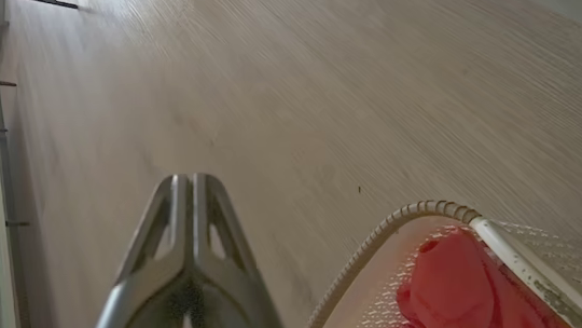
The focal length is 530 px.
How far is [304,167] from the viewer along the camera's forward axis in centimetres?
76.2

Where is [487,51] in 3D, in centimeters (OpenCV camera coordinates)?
(18.7, -11.1, 54.7)

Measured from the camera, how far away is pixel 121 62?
1394 mm

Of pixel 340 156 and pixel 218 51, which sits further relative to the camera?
pixel 218 51

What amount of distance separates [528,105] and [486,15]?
99mm

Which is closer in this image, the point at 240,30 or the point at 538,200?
the point at 538,200

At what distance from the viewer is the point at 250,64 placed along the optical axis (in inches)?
34.77

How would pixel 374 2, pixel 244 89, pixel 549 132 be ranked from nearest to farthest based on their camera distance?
pixel 549 132 < pixel 374 2 < pixel 244 89

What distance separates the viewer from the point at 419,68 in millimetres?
612

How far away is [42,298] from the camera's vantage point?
193.5 centimetres

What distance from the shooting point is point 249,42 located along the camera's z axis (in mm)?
886

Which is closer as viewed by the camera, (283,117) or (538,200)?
(538,200)

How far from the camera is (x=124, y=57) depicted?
4.535 feet

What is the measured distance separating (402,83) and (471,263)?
253 millimetres

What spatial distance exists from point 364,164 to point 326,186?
73mm

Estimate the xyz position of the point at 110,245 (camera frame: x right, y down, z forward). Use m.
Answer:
(-0.480, 0.221, 1.388)

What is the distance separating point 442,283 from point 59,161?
171.2 cm

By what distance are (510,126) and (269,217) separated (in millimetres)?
389

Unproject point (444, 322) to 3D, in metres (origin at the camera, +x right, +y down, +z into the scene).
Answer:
(0.113, 0.118, 0.447)

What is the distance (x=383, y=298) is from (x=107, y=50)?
4.191 feet

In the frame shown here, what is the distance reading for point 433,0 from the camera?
1.959 feet

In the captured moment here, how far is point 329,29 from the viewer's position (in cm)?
73.0

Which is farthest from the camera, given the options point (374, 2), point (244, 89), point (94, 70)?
point (94, 70)
